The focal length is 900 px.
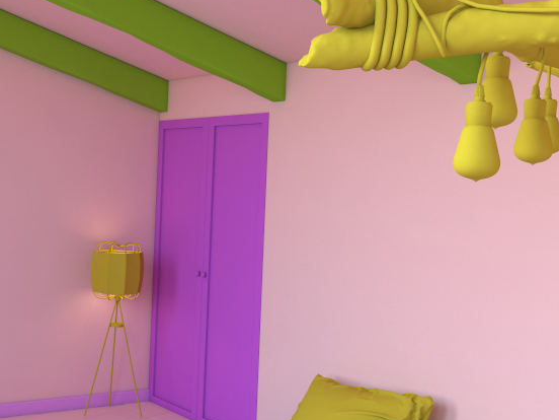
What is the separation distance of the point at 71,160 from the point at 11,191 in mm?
599

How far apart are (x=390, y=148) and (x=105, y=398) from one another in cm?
373

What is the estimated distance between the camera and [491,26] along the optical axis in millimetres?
1944

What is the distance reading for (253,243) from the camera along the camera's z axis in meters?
7.02

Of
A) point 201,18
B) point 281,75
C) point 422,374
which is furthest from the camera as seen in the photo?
point 281,75

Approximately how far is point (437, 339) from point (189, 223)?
2933mm

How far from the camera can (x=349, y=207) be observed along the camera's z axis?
612 centimetres

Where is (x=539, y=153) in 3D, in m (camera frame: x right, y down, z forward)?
(0.69, -0.15, 2.44)

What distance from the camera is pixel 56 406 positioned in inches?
302

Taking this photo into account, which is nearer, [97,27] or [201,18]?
[201,18]

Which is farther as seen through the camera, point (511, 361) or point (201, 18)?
point (201, 18)

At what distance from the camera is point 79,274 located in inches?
306

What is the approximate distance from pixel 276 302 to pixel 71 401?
7.47 ft

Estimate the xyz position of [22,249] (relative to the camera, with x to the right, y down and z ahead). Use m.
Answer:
(-2.16, 0.33, 7.44)

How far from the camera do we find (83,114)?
772 cm

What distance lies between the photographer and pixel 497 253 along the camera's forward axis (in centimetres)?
514

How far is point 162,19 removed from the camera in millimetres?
6036

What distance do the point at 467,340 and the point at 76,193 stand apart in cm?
383

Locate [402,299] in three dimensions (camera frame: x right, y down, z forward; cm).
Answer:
(77, 56, 572)

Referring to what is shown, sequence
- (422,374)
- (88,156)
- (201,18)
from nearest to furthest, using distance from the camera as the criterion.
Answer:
1. (422,374)
2. (201,18)
3. (88,156)

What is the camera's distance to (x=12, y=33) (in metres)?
7.16

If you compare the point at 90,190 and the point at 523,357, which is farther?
the point at 90,190

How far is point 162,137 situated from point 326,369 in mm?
2910
